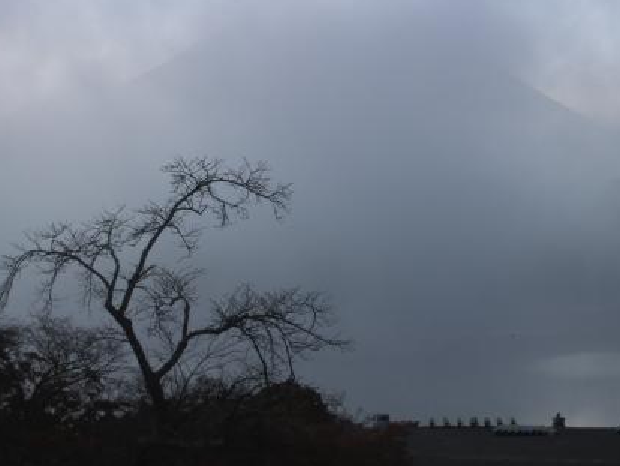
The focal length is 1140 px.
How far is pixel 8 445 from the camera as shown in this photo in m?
21.2

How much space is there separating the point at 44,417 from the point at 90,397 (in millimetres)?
1042

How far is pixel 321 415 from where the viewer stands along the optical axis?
24.4 m

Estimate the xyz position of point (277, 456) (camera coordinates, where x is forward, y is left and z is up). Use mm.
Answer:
(20449, 564, -3954)

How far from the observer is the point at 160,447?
18.6m

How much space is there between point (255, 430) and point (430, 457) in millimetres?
30429

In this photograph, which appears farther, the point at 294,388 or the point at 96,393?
the point at 96,393

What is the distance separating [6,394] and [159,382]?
611 cm

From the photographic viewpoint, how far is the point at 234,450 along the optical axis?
1953 cm

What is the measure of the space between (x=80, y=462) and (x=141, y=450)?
76.3 inches

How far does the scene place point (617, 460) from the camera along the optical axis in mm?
69908

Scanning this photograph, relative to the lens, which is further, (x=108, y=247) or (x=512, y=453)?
(x=512, y=453)

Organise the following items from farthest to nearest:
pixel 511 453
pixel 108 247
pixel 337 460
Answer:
pixel 511 453 → pixel 337 460 → pixel 108 247

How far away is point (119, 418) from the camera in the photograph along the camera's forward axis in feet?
67.5

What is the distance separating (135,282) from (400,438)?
14.1 meters

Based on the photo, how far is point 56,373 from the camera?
24.4 meters

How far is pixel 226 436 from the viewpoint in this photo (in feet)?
63.5

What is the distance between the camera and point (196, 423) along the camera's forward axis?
18972mm

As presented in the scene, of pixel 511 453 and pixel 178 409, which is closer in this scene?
pixel 178 409

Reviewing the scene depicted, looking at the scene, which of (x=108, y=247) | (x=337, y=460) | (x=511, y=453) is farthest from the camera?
(x=511, y=453)

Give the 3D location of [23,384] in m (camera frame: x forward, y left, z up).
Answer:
(24.89, 6.13, -3.23)

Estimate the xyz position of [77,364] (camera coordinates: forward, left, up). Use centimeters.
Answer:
(2451, 492, -278)

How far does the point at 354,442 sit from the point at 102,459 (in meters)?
6.93
